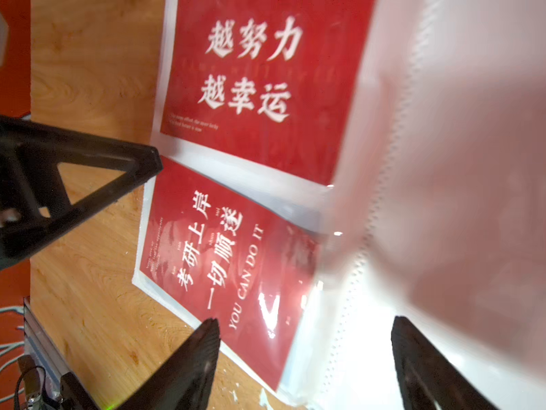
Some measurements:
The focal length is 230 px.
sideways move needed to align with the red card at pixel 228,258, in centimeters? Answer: 5.5 cm to the left.
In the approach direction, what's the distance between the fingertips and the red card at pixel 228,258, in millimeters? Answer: 61 mm.
